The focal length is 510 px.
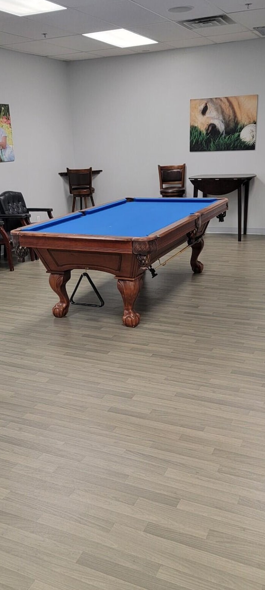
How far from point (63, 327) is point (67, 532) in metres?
2.40

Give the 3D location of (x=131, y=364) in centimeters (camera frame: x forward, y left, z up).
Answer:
(355, 0, -48)

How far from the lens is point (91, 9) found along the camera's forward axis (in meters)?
5.00

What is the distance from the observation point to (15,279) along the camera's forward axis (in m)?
5.98

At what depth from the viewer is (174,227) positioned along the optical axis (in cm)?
416

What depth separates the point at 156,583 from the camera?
5.87 feet

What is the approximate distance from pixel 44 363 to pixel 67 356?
185 mm

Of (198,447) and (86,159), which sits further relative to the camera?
(86,159)

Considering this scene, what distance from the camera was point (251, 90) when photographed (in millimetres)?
7465

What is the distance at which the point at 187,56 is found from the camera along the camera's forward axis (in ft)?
25.3

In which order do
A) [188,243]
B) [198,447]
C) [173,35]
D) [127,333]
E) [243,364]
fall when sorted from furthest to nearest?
[173,35] > [188,243] > [127,333] > [243,364] > [198,447]

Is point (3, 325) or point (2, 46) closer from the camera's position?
point (3, 325)

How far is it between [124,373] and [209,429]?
867 mm

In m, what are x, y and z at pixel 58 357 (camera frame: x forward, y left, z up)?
(3.73, 0.54, -0.46)

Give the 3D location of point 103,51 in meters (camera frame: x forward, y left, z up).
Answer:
(7.54, 0.43, 3.62)

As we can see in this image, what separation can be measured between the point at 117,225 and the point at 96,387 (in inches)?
68.0

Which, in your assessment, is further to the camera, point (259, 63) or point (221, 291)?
point (259, 63)

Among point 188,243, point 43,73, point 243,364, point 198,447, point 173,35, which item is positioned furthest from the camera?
point 43,73

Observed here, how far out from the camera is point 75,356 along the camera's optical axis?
373 cm

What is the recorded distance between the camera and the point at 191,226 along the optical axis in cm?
459

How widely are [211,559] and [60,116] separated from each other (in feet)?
25.8

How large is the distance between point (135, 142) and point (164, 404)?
633 cm

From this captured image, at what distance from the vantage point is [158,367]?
3482 mm
